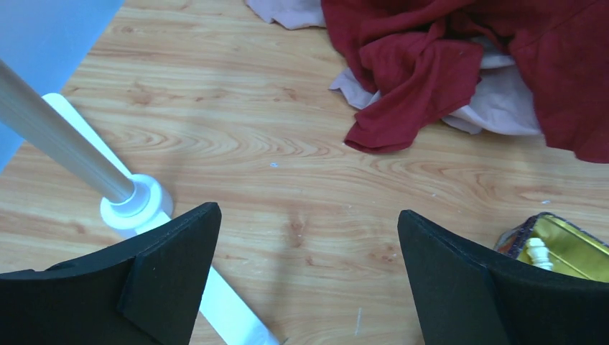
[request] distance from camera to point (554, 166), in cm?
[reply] 34.6 cm.
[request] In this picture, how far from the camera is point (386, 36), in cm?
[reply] 34.4 cm.
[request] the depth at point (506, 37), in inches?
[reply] 11.6 in.
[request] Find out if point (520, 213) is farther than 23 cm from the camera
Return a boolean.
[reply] True
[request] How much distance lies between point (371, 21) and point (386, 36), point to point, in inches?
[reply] 1.4 in.
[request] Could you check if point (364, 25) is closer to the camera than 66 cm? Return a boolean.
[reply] True
